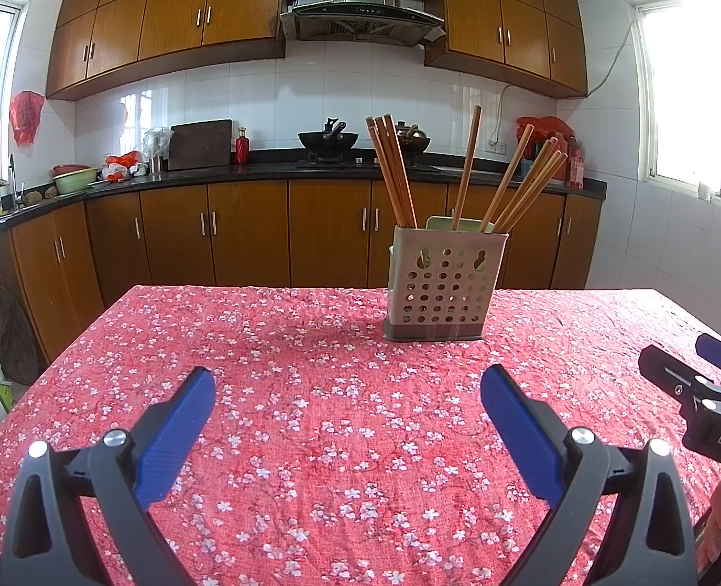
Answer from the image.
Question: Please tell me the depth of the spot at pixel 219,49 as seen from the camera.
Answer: Approximately 1.2 m.

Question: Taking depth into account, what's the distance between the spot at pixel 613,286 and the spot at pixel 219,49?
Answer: I'd say 2.7 m.

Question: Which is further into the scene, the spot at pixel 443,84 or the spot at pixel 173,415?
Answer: Looks like the spot at pixel 443,84.

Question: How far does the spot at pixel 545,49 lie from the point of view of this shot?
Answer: I'd say 1.3 m.

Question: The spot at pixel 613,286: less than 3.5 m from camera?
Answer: Yes.

